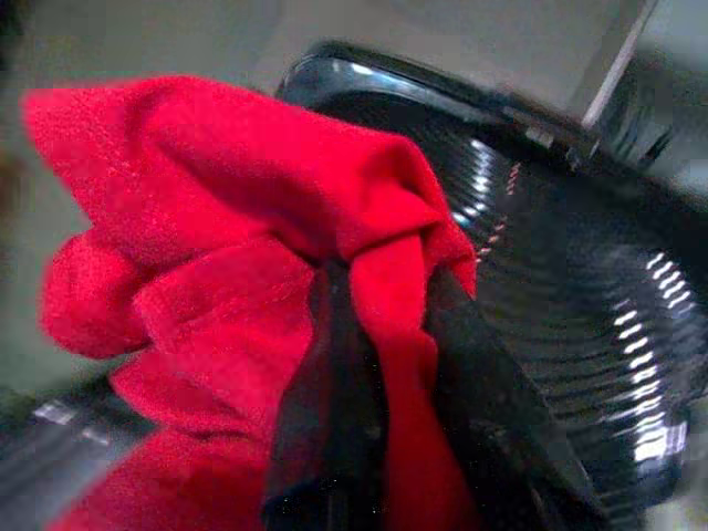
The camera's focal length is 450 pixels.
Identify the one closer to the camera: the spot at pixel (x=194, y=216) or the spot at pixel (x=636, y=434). The spot at pixel (x=194, y=216)
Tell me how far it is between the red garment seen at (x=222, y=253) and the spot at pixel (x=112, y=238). Roughly 1.0 in
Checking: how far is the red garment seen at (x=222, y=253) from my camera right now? Roughly 3.7 in
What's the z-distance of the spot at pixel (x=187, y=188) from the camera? Roughly 3.7 in
